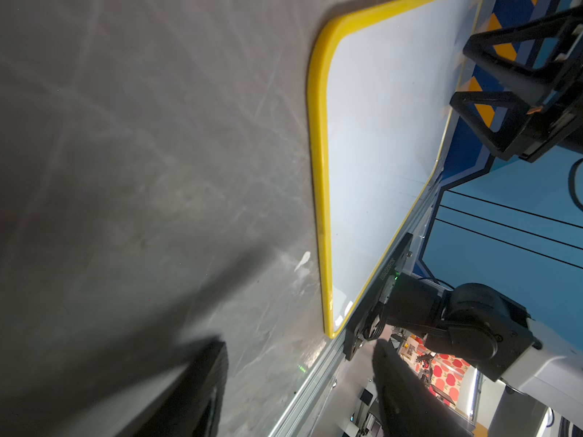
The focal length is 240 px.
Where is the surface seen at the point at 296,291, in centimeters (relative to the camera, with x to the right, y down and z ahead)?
(0.3, 3.6, 12.9)

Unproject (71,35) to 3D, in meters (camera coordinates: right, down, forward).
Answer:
(-0.033, -0.026, 0.038)

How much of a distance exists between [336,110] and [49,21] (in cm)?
8.3

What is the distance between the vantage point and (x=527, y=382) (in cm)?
24.4

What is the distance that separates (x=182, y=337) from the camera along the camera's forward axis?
0.078m

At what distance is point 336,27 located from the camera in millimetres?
79

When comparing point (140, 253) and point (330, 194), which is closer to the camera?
point (140, 253)

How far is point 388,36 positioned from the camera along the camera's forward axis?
0.109 metres

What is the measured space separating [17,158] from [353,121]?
0.108m

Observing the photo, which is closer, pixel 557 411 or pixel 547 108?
pixel 547 108

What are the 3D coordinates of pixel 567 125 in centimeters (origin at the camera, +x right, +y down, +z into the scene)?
(22.0, -7.0, 18.6)

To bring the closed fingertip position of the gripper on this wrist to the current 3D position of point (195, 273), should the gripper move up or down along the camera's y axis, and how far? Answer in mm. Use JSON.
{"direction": "up", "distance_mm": 34}

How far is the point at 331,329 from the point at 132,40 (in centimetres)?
20.2

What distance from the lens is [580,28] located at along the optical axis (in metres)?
0.168

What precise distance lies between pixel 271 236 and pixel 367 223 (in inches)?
4.64

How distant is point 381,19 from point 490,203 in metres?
0.523

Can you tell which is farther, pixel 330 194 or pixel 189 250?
pixel 330 194

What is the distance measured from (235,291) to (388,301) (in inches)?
11.02

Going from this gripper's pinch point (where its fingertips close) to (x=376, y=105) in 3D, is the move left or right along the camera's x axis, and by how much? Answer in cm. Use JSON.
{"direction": "right", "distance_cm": 4.1}

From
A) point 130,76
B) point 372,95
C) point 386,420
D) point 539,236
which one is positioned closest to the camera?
point 130,76

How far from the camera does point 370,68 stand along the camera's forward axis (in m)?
0.106

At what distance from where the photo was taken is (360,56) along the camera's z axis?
97mm

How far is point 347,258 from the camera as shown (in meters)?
0.179

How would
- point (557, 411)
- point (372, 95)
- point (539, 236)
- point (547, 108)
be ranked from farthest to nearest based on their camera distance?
point (539, 236)
point (557, 411)
point (547, 108)
point (372, 95)

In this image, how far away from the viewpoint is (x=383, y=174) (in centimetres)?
18.1

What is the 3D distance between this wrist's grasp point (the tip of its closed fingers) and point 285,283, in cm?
3.0

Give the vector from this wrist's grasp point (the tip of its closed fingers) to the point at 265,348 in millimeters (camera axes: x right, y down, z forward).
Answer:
(-17, 12, 28)
